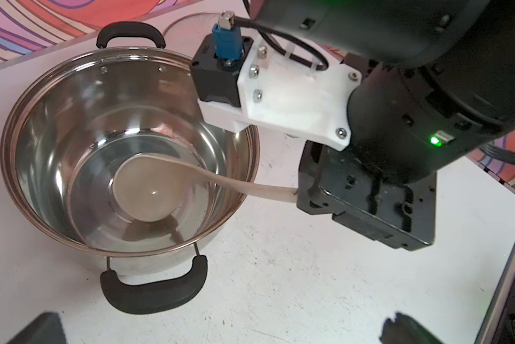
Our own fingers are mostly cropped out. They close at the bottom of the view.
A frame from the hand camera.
<question>Fingertips to the steel pot near (x=54, y=141): how far (centimetres)?</question>
<answer>34.6</answer>
